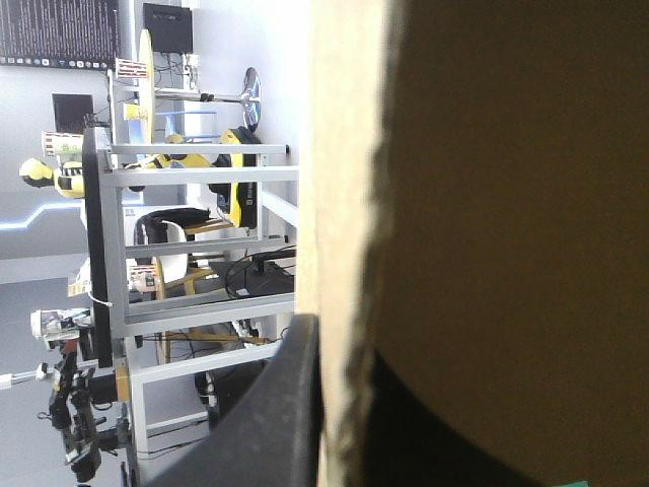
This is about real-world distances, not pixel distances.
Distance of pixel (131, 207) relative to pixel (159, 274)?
1.81 m
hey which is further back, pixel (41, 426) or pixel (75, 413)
pixel (41, 426)
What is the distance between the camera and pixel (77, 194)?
3.16 m
